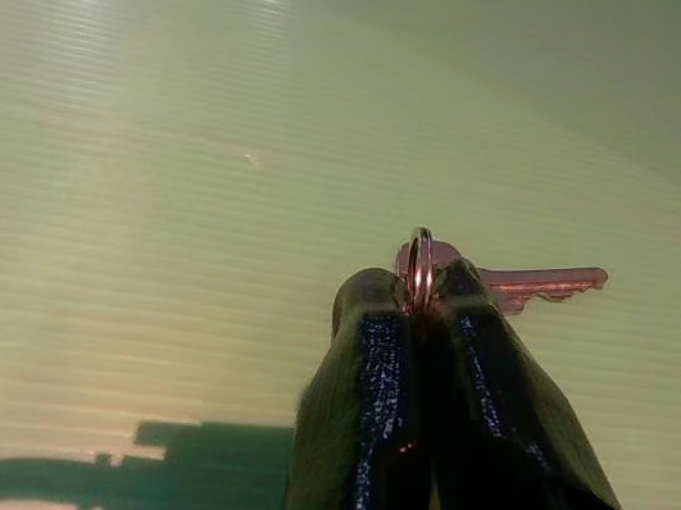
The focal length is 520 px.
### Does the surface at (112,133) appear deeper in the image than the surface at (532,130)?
No.

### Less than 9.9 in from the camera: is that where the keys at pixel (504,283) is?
Yes.

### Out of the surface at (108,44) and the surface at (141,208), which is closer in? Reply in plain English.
I'd say the surface at (141,208).

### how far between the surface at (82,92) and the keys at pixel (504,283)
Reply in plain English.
About 4.1 in.

